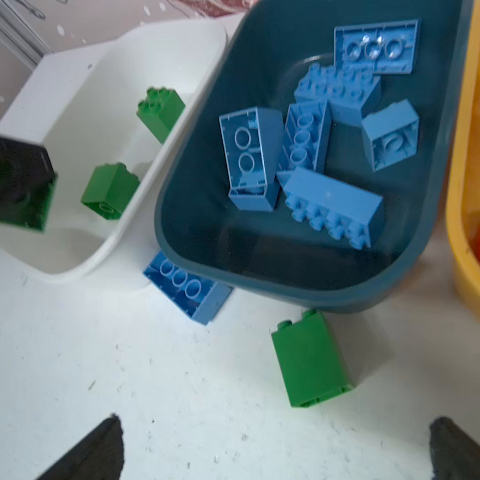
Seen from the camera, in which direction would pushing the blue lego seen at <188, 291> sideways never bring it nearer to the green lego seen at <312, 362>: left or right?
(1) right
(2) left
(2) left
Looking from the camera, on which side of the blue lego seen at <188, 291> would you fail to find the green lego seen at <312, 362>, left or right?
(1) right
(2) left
(2) left
